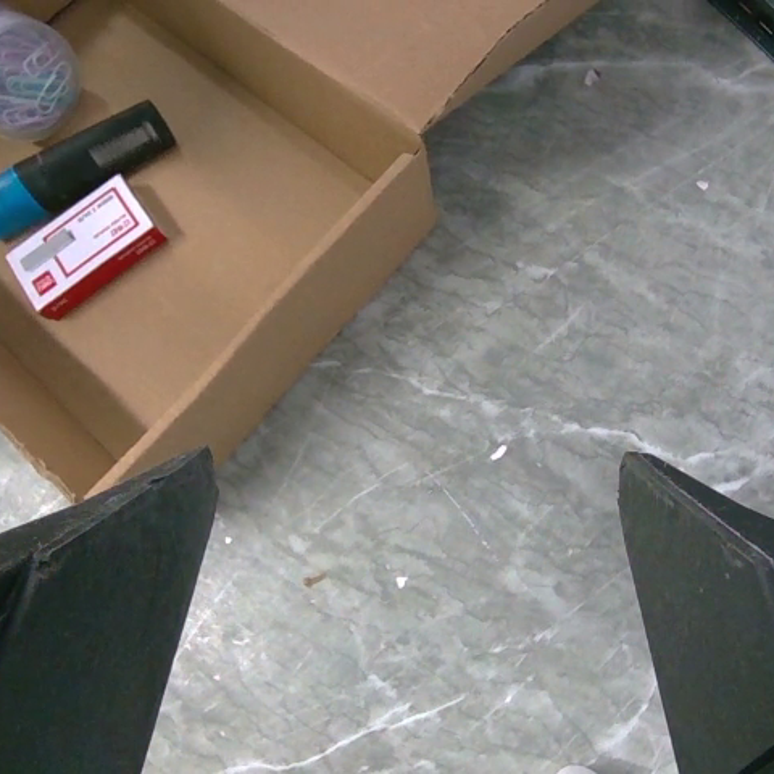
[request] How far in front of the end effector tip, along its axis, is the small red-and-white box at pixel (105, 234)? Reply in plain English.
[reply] 0.185 metres or so.
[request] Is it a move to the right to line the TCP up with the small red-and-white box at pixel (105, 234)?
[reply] no
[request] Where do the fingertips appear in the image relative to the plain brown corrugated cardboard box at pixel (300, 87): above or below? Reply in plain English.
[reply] In the image, the fingertips are below the plain brown corrugated cardboard box at pixel (300, 87).
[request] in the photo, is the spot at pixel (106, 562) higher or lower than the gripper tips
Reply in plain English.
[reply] In the photo, the spot at pixel (106, 562) appears lower than the gripper tips.
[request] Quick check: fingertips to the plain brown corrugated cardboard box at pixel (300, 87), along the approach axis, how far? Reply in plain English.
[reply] Looks like 0.223 metres.
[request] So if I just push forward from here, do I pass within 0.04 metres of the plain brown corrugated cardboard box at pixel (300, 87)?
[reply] no
